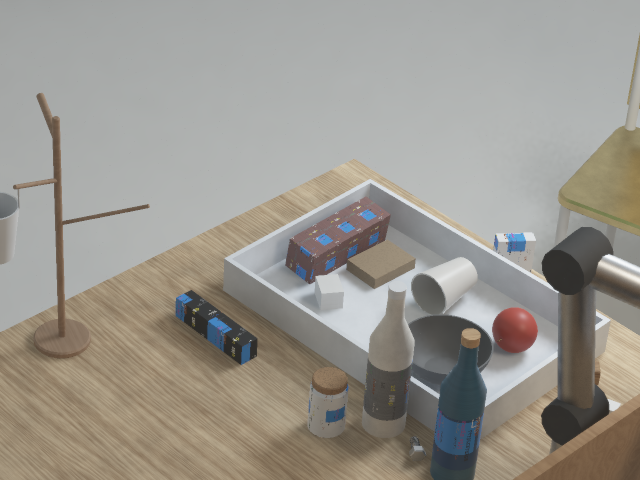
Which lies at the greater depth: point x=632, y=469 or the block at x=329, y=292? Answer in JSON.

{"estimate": "block at x=329, y=292"}

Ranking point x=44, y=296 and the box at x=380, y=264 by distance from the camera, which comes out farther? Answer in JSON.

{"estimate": "point x=44, y=296"}

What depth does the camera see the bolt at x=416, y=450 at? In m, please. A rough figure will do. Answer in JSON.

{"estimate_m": 3.2}

